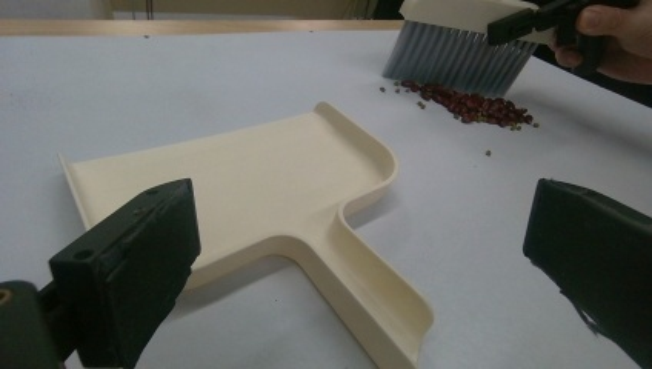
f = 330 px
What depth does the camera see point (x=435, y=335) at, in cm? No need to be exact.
roughly 15 centimetres
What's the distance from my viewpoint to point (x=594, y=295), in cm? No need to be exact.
roughly 8 centimetres
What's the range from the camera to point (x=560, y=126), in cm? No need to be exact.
roughly 37 centimetres
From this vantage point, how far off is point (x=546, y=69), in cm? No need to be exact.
roughly 55 centimetres
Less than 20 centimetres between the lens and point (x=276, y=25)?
no
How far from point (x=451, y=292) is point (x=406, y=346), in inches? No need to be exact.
roughly 2 inches
